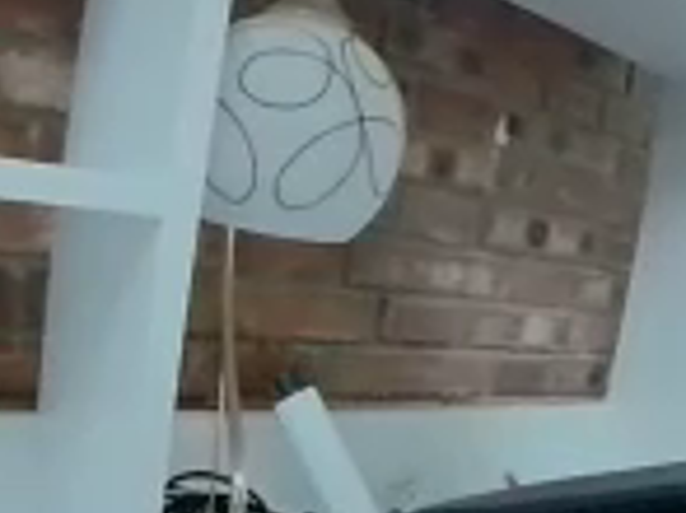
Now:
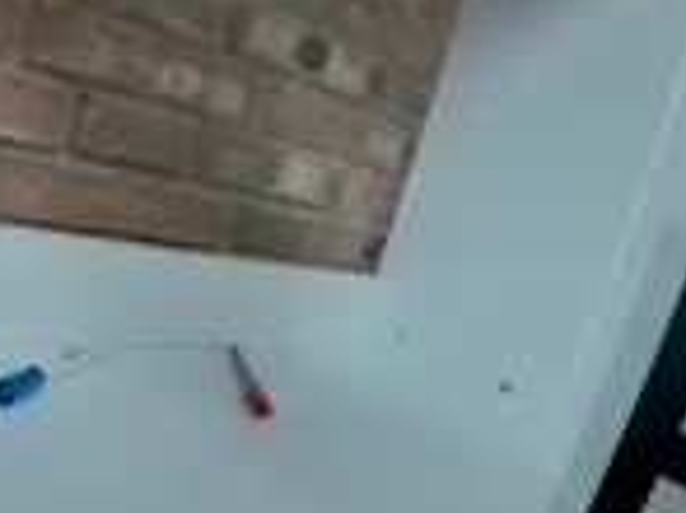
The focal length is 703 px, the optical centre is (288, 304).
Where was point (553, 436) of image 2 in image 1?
out of view
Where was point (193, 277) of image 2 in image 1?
[478, 425]
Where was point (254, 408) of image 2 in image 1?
out of view
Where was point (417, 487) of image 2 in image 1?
out of view
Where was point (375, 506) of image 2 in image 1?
out of view
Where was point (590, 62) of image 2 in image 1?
out of view
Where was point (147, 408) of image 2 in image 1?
out of view
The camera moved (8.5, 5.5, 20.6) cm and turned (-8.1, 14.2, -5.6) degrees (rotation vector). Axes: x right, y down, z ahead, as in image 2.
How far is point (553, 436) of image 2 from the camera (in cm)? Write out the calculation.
In image 1: out of view, so can't triangulate
Depth by eye ≈ 60.5 cm
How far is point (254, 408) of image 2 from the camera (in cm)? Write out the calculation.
In image 1: out of view, so can't triangulate
Depth by eye ≈ 49.5 cm
